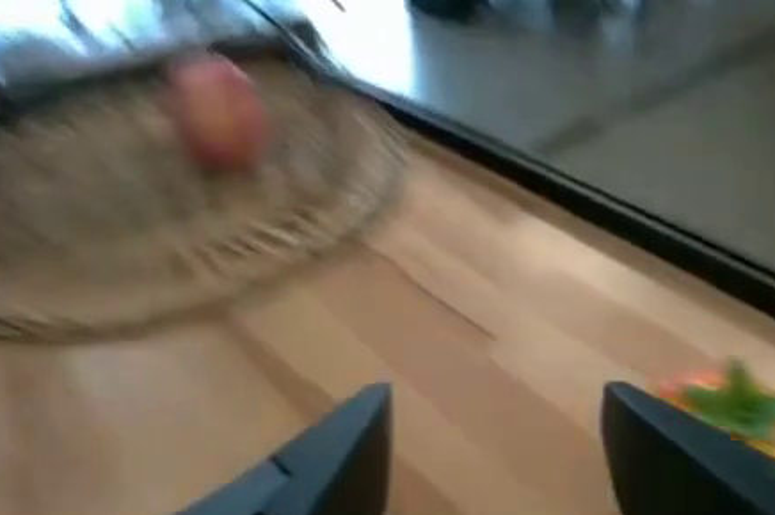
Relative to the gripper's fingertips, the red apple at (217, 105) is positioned 15.9 cm left, 5.6 cm up and 29.7 cm forward.
